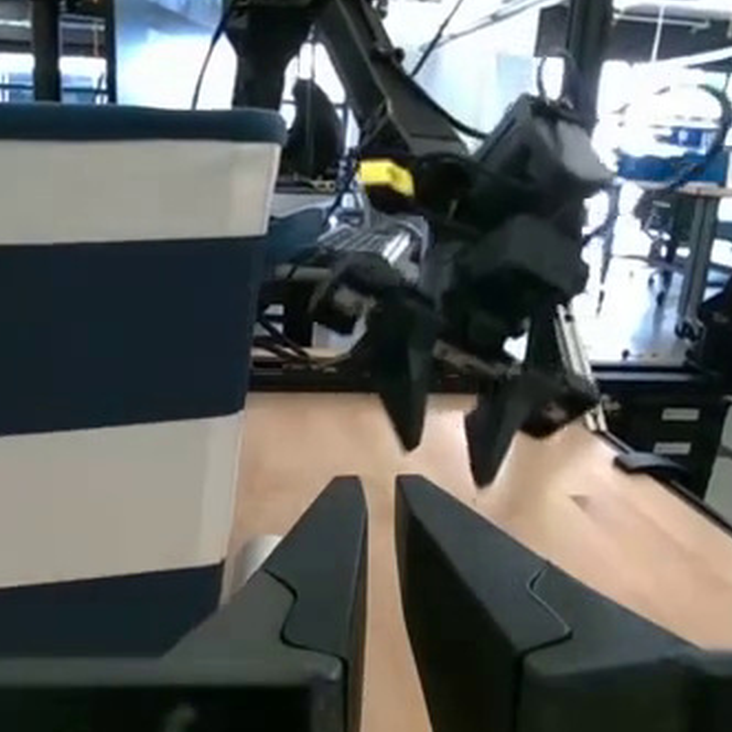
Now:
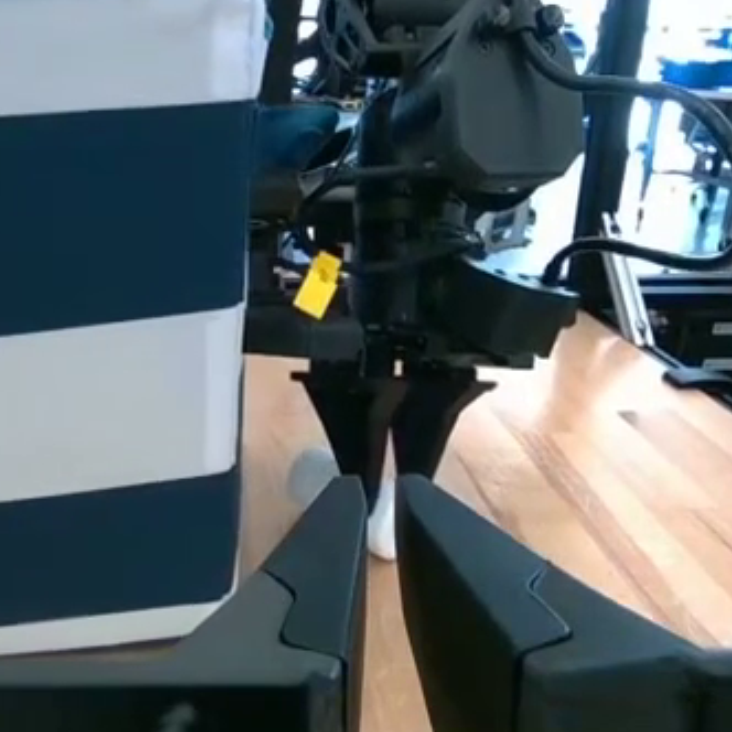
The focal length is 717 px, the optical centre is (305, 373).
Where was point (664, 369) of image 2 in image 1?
[615, 454]
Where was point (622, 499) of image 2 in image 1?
hidden
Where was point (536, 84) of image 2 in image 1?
moved
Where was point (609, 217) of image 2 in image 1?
[563, 306]
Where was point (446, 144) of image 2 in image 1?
moved
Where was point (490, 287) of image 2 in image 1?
moved
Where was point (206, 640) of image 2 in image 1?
on the gripper
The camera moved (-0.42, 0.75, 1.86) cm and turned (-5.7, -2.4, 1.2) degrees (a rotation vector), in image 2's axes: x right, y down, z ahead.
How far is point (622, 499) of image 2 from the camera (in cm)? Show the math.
In image 1: hidden, so can't triangulate
Depth by eye ≈ 43.0 cm
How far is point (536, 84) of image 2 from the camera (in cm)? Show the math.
In image 1: it moved, so can't triangulate
Depth by eye ≈ 24.9 cm
